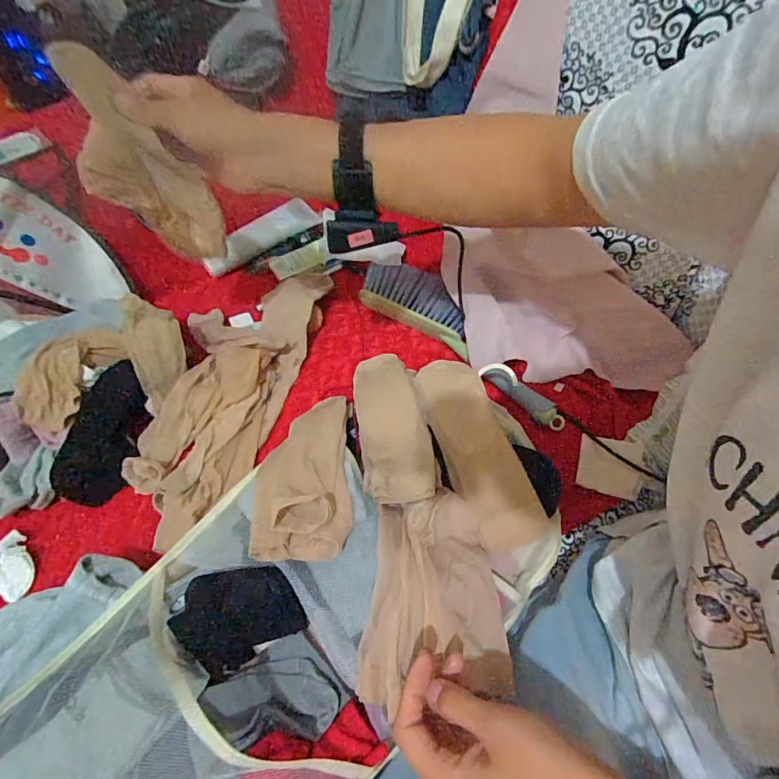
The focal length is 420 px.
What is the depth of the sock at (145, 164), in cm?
41.6
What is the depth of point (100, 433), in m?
0.53
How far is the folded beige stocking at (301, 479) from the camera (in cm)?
46.3
